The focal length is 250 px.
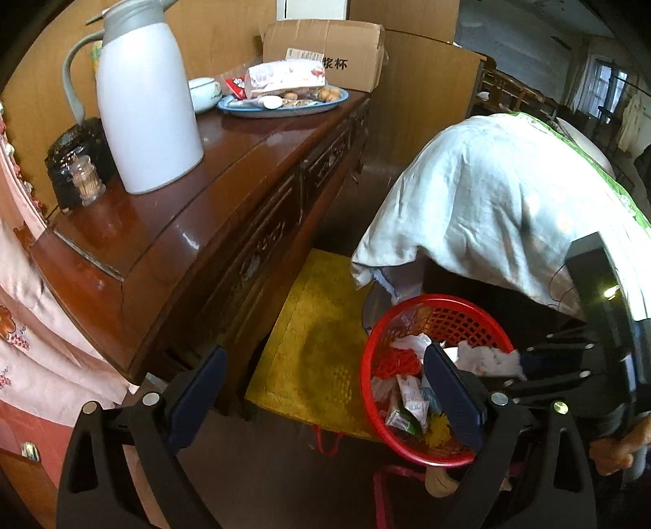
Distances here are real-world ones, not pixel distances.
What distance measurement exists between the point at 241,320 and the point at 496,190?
359mm

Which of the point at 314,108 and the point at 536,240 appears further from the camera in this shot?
the point at 314,108

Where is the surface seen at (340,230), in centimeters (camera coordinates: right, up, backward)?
(4.2, 15.4, -81.8)

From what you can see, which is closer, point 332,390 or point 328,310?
point 332,390

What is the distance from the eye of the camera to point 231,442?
0.468m

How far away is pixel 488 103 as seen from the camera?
4.091ft

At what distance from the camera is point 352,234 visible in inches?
31.89

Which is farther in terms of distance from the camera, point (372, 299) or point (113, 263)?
point (372, 299)

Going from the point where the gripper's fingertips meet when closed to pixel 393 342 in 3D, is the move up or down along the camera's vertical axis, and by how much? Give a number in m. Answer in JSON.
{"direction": "down", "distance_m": 0.053}

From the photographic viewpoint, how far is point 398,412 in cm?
27.7

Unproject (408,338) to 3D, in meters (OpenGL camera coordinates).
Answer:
(0.109, -0.084, -0.320)

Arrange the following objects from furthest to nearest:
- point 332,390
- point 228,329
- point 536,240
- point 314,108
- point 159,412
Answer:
point 314,108 → point 332,390 → point 228,329 → point 536,240 → point 159,412

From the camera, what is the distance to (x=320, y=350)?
43.4 centimetres

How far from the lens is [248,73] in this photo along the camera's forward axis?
397mm

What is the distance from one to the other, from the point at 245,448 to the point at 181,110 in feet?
2.168

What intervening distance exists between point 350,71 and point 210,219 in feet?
2.371

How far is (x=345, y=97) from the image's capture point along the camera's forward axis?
0.476 metres

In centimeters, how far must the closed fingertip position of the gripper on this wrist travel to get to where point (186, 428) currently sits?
8.4

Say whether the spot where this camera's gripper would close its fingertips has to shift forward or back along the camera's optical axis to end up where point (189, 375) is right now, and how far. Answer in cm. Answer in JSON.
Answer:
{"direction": "back", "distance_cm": 5.2}

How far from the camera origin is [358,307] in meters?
0.490

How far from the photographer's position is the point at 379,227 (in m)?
0.256

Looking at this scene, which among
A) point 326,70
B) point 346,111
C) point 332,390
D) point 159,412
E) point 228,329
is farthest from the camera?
point 326,70

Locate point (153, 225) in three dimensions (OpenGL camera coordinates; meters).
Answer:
(-0.199, 0.059, -0.232)

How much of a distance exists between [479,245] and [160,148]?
396mm

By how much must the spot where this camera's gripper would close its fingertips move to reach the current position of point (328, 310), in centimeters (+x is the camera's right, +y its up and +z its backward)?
(0.2, -3.1, -35.3)

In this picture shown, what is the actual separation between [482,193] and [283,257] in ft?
1.144

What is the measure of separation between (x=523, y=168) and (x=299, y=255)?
0.435 m
